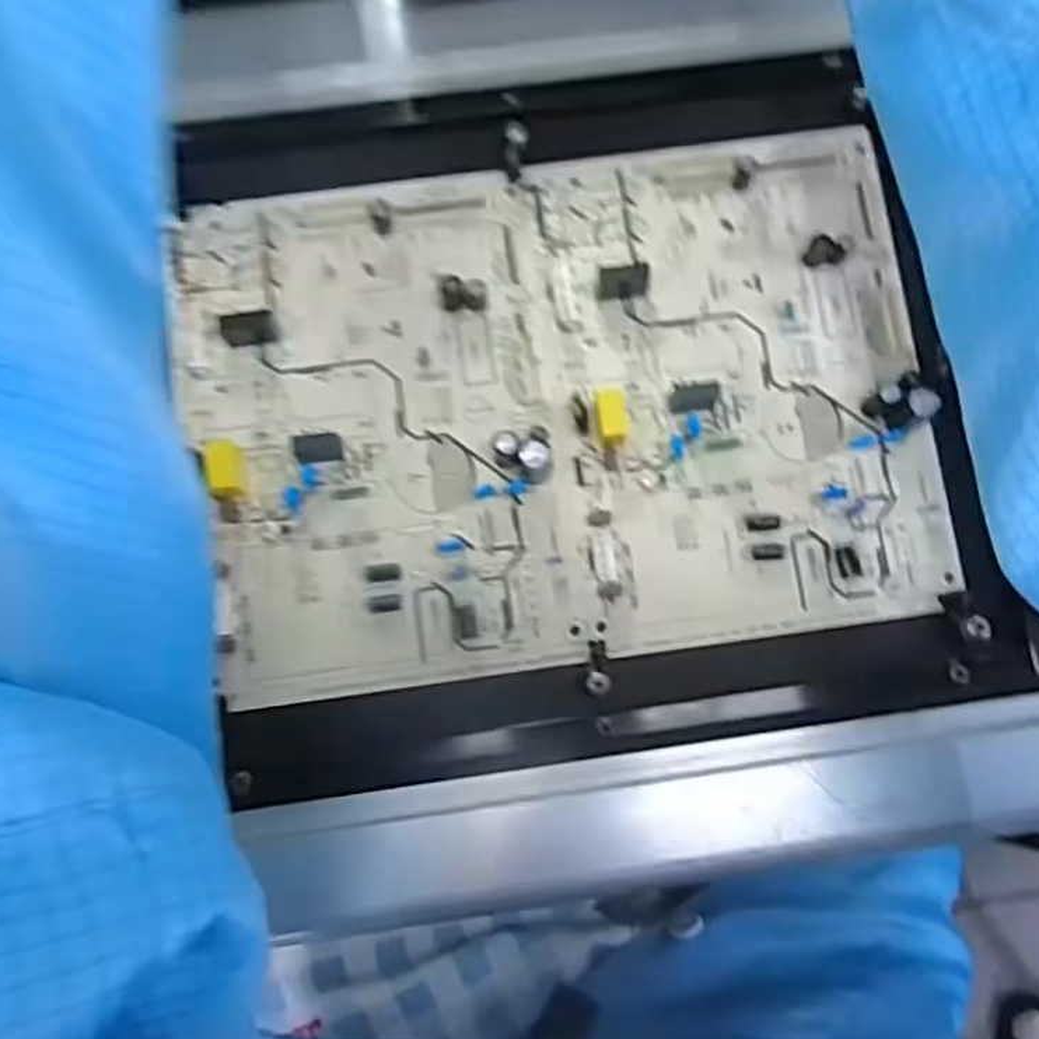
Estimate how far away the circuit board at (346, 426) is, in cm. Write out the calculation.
Opposite edges: (326, 198), (387, 688)
Physical size: about 19.0 cm
Apparent size = sqrt((387 - 326)^2 + (688 - 198)^2) = 494 px
Focal length: about 860 px
Depth = focal length * physical size / apparent size = 860 * 19.0 / 494 = 33.1 cm
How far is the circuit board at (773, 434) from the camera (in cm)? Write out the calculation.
Opposite edges: (697, 147), (797, 625)
Physical size: about 19.3 cm
Apparent size = sqrt((797 - 697)^2 + (625 - 147)^2) = 488 px
Depth = focal length * physical size / apparent size = 860 * 19.3 / 488 = 34.0 cm
